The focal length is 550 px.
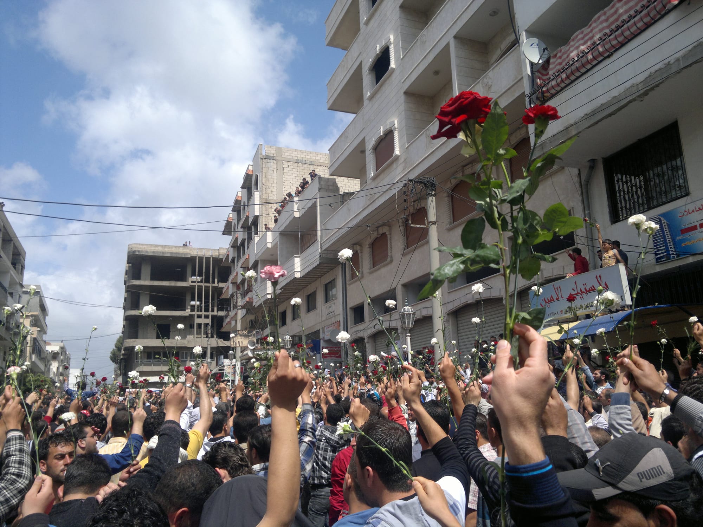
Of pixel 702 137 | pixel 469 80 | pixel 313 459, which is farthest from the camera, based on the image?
pixel 469 80

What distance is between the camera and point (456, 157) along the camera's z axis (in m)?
16.6

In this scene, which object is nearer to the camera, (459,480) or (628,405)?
(459,480)

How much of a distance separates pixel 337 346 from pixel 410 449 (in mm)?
22344

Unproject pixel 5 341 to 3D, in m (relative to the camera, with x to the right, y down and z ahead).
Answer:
(-23.10, 5.22, 36.59)

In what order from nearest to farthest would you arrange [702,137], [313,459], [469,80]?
[313,459] < [702,137] < [469,80]

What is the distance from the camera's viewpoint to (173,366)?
278 inches

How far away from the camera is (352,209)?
22.8 metres

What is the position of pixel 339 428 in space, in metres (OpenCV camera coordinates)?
(-0.06, 0.83, 2.74)

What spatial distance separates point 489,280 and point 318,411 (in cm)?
1034

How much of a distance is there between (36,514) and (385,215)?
19.0 metres

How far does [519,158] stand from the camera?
15.1 meters

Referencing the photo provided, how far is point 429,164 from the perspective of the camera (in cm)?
1719

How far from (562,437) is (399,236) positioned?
18.4 meters

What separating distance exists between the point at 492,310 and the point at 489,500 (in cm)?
1447

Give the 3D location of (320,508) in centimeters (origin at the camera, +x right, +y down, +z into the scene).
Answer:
(-26, 202, 450)

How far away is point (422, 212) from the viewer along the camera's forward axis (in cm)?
2002

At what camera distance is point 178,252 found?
55.0 metres

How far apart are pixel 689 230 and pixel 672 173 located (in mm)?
1382

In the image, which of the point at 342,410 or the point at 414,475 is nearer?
the point at 414,475

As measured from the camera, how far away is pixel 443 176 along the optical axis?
18.1 m

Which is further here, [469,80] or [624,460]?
[469,80]

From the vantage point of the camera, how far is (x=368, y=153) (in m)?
21.9
